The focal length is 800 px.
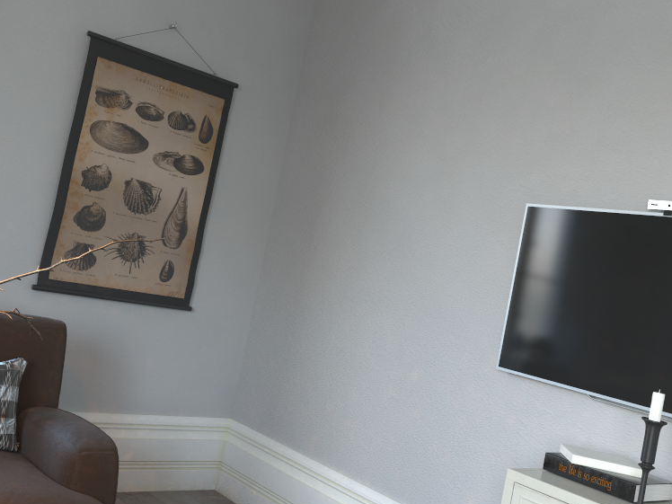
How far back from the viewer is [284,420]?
12.4 ft

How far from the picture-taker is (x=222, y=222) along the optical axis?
395 centimetres

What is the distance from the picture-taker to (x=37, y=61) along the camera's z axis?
10.7 feet

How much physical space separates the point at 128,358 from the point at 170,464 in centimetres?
58

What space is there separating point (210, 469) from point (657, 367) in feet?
7.69

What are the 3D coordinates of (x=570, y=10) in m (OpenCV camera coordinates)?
(0.86, -0.89, 2.96)

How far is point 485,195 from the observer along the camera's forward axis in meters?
3.11

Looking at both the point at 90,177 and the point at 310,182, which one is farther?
the point at 310,182

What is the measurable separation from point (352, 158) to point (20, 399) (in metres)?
1.81

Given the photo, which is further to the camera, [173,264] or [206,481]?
[206,481]

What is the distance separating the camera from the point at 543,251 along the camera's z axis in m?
2.84

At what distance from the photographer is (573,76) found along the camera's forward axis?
9.52ft

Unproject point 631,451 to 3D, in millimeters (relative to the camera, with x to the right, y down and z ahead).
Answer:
(911, 616, 2534)

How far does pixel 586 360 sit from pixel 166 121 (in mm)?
2111

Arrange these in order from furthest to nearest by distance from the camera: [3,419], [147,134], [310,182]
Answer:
1. [310,182]
2. [147,134]
3. [3,419]

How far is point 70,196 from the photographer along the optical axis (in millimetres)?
3383

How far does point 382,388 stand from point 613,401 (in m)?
1.05

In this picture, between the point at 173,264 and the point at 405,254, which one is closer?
the point at 405,254

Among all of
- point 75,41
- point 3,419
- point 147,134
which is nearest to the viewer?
point 3,419

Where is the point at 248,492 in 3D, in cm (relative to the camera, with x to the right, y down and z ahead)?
(-42, 115, 384)

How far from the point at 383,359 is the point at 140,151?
1430 millimetres

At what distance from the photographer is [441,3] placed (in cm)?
346

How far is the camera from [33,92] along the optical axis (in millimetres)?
3275
